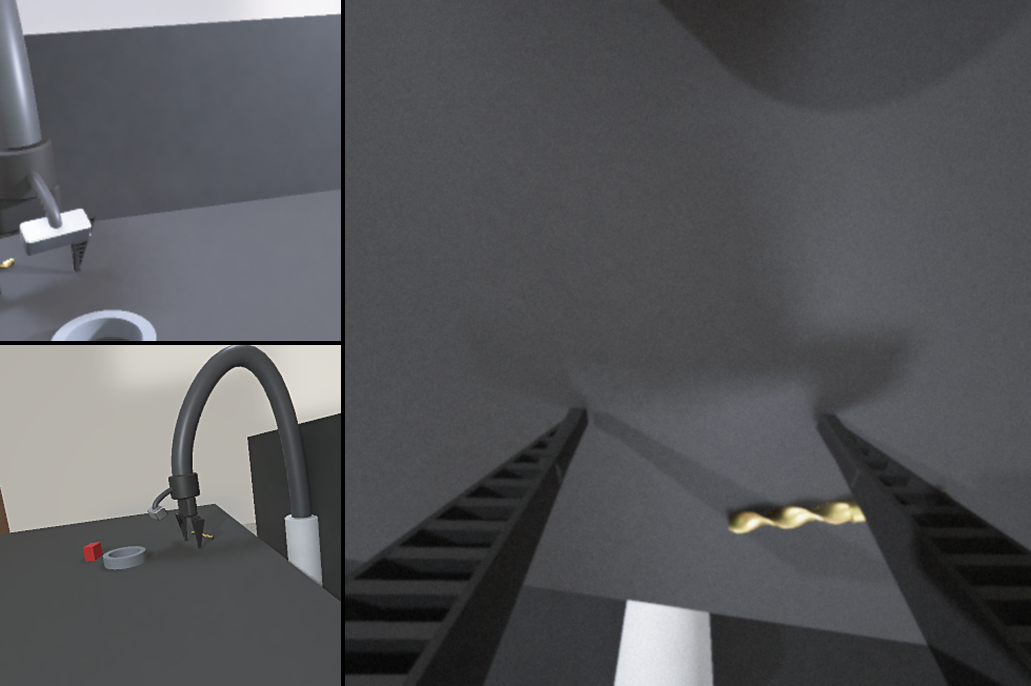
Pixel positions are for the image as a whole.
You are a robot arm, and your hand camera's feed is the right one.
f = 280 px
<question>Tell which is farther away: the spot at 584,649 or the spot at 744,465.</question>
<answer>Looks like the spot at 584,649.</answer>
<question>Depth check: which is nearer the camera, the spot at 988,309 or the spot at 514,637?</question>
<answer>The closer one is the spot at 988,309.</answer>
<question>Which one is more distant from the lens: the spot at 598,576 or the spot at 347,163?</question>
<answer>The spot at 598,576 is further away.</answer>
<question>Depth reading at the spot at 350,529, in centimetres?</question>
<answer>14.9 cm from the camera.</answer>
